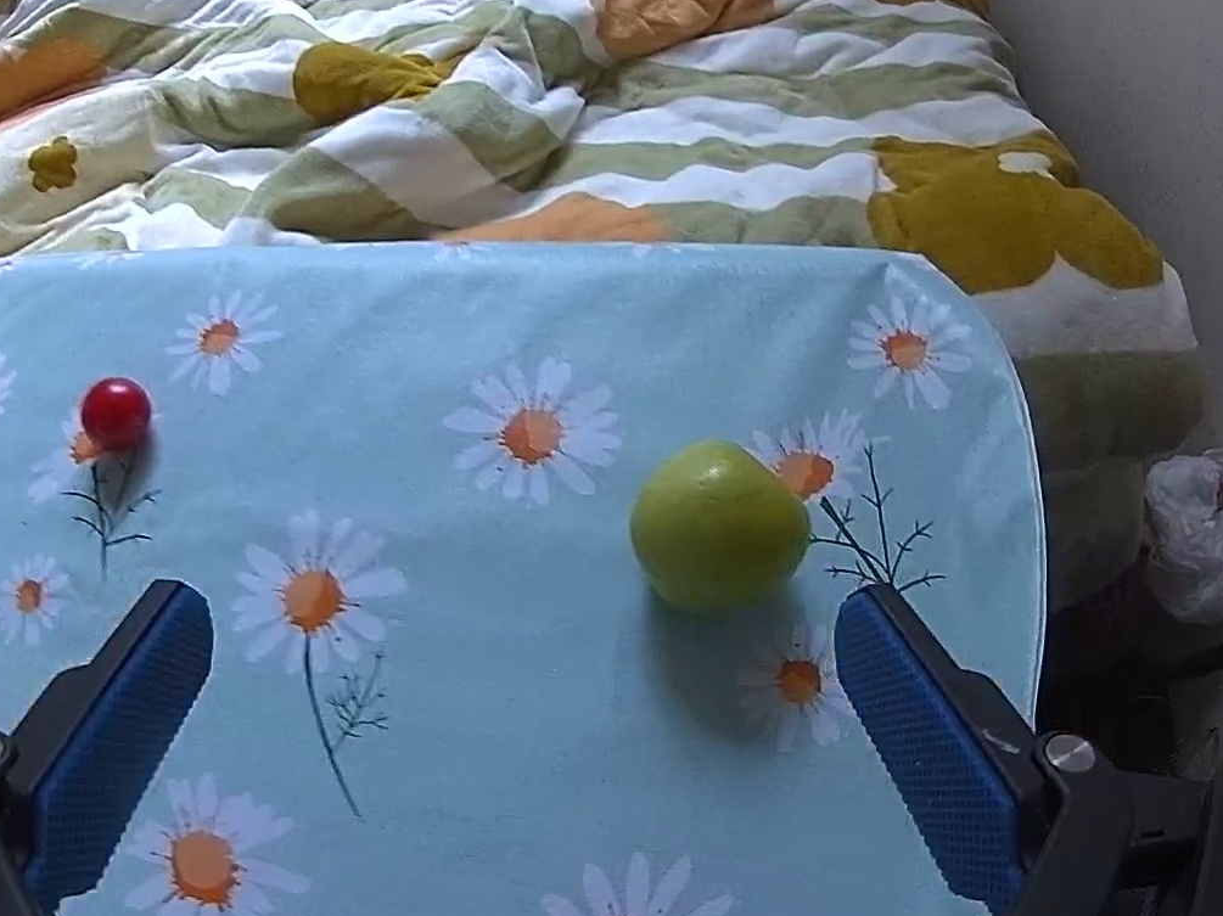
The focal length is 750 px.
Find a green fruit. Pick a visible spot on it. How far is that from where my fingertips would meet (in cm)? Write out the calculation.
Where the fingertips would meet: at (523, 588), depth: about 12.9 cm
Green fruit: at (716, 541), depth: about 19.7 cm
Ahead = object depth - fingertip depth = 19.7 - 12.9 = 6.8 cm
Right of the fingertips: about 5.3 cm
Down from the fingertips: about 0.7 cm
Total distance = sqrt(ahead^2 + right^2 + down^2) = sqrt(6.8^2 + 5.3^2 + 0.7^2) = 8.6 cm
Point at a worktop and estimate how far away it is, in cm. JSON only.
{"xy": [758, 766], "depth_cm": 19.6}
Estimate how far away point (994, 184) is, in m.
0.429
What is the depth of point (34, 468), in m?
0.284
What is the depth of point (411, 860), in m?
0.191
